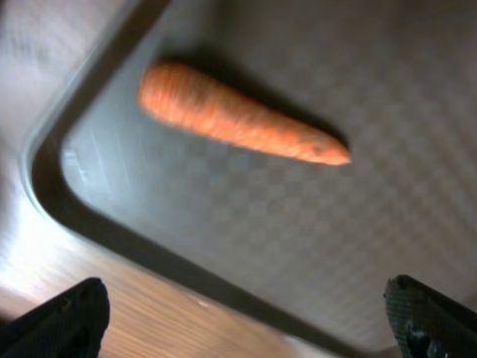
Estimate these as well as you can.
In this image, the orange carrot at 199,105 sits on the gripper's left.
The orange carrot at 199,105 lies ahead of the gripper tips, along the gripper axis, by 0.083 meters.
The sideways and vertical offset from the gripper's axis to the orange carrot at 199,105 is 0.021 meters left and 0.036 meters up.
